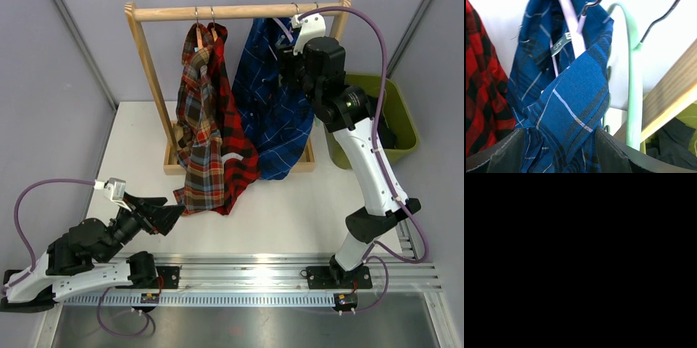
> Is the blue checked shirt at (564, 107) less than 1 centimeter away from the gripper tips or not? Yes or no?
no
